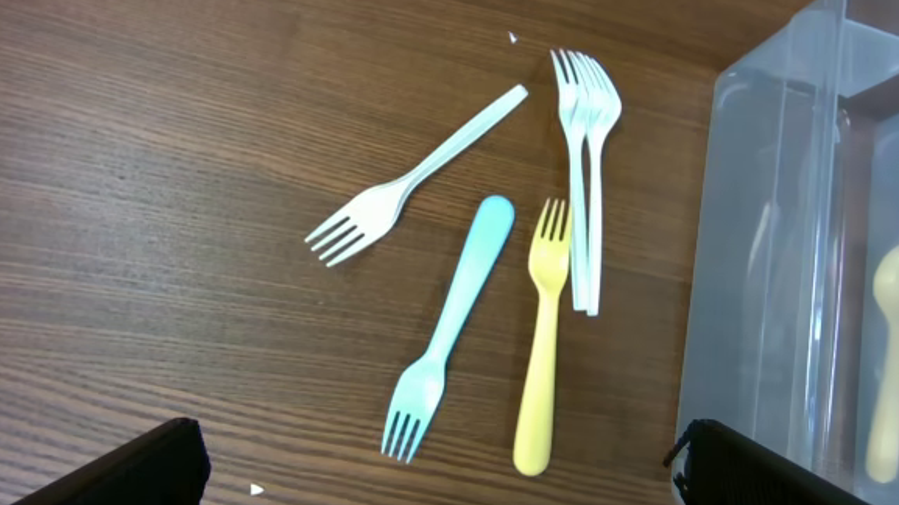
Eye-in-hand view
Q: If the arm slides the yellow fork at (549, 247) to the right in the image, does that move it away from or toward the white fork at (365, 217)?
A: Away from.
Q: If a box is put right beside the yellow fork at (549, 247) on its left-hand side in the picture, is it horizontally closer to the white fork at (365, 217) than the yellow fork at (549, 247) is?
A: Yes.
Q: In pixel coordinates with the origin at the top-left and y increasing downward, which has the larger y value: the yellow fork at (549, 247) or the blue fork at (418, 395)?
A: The blue fork.
